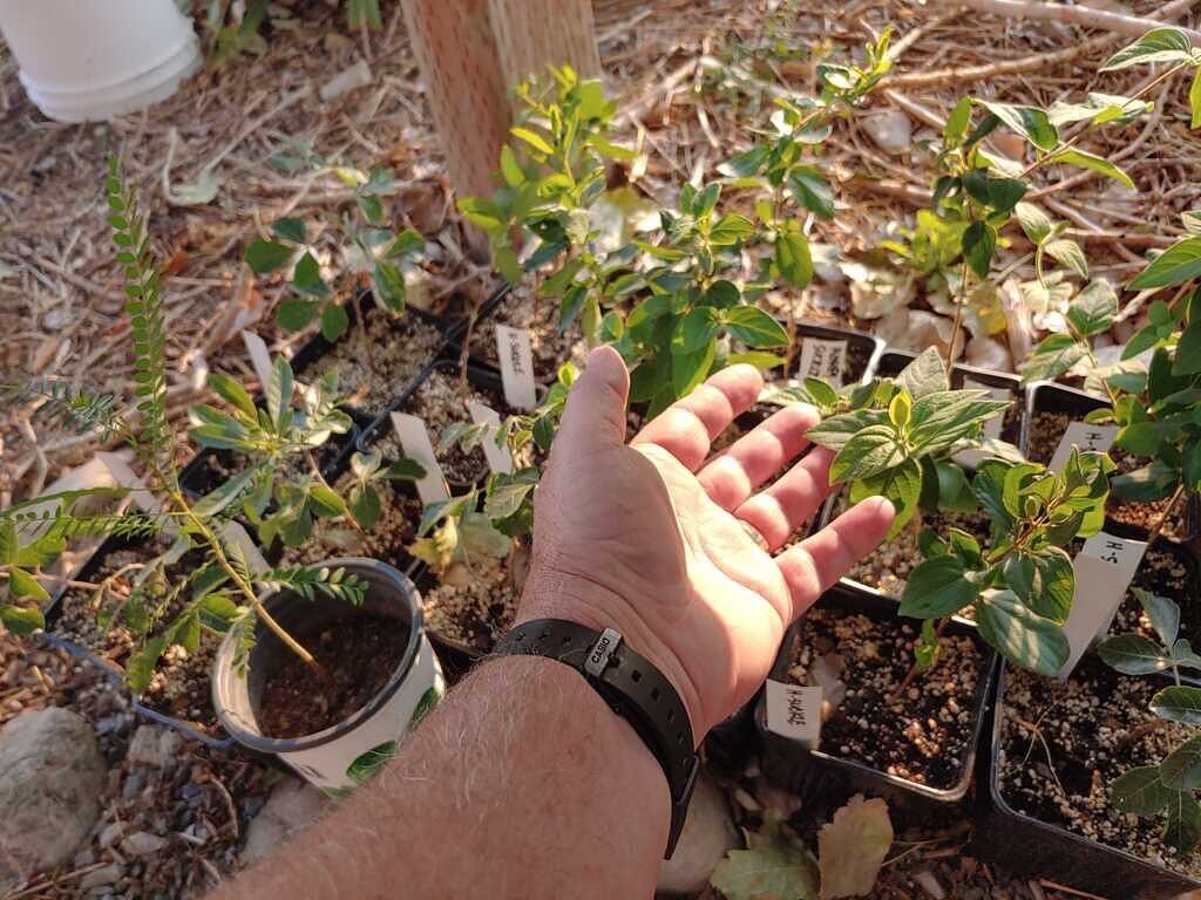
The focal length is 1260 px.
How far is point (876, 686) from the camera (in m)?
0.58
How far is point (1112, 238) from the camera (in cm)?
70.6
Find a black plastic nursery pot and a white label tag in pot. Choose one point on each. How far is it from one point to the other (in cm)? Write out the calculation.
Black plastic nursery pot: at (364, 725), depth ~ 53.8 cm
White label tag in pot: at (1099, 590), depth ~ 50.5 cm
Difference across the image ~ 30.8 cm
Depth difference = 53.8 - 50.5 = 3.3 cm
Distance = sqrt(difference across the image**2 + depth difference**2) = sqrt(30.8**2 + 3.3**2) = 31.0 cm
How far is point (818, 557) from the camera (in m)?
0.55
